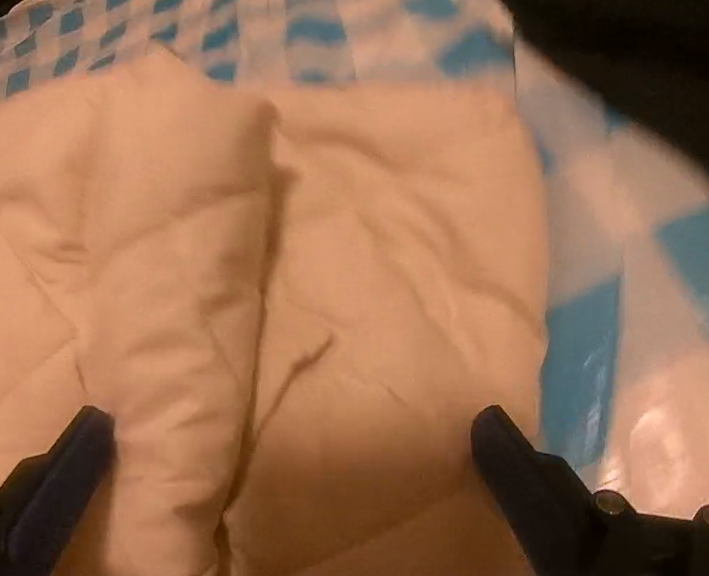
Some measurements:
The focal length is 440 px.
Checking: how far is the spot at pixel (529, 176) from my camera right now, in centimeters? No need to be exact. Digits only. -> 16
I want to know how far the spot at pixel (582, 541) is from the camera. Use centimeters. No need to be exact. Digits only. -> 7
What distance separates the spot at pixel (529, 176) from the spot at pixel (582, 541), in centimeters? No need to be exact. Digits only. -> 13
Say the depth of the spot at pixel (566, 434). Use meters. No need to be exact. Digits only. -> 0.14
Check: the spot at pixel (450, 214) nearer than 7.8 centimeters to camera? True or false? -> false
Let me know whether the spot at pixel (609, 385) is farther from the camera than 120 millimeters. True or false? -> true
